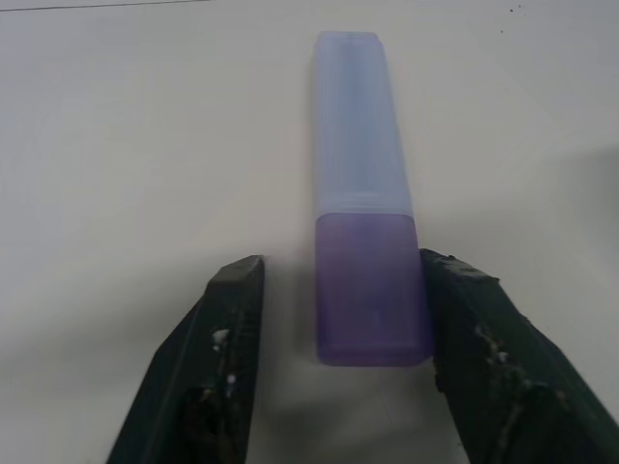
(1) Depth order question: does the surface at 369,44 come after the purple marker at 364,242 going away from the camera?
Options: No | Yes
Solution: Yes
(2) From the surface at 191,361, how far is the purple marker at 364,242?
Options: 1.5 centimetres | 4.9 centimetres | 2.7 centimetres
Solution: 4.9 centimetres
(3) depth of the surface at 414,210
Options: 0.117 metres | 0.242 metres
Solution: 0.117 metres
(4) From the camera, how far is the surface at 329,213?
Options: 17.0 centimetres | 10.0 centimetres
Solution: 10.0 centimetres
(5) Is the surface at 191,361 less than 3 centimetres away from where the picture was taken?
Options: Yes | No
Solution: No
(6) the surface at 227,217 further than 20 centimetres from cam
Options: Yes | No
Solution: No
